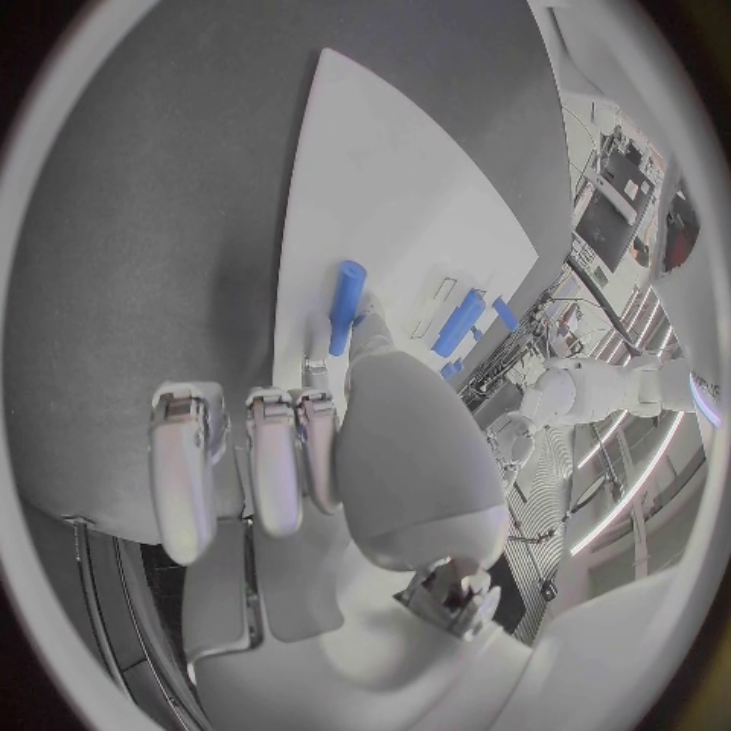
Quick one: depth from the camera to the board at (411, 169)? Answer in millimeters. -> 83 millimeters
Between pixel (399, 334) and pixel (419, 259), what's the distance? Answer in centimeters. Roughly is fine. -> 6 centimeters
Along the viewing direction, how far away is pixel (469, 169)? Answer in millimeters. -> 94 millimeters
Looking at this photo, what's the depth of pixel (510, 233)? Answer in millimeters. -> 161 millimeters
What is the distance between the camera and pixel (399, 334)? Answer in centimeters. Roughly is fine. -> 18 centimeters
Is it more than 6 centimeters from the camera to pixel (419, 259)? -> yes
